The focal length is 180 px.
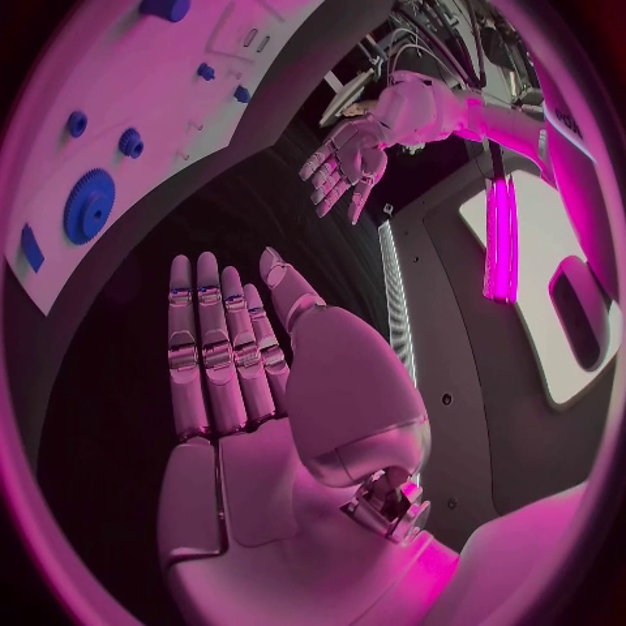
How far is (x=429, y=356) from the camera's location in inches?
50.07

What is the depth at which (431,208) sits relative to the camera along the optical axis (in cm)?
211.4

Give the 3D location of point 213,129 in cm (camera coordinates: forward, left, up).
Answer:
(20.8, 16.0, 24.7)

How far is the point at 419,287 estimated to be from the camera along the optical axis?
1688mm

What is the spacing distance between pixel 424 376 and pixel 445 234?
4.939 ft

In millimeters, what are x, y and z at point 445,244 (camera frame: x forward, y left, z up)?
(1655, -1627, 652)

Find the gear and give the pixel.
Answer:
(93, 208)

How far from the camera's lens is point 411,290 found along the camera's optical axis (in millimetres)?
1757

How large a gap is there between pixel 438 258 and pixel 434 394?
1.250m

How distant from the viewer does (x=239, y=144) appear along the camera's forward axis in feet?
1.145

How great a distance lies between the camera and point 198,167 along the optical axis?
263 millimetres

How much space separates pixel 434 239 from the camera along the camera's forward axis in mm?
1808

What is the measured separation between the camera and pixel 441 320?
1.336 meters
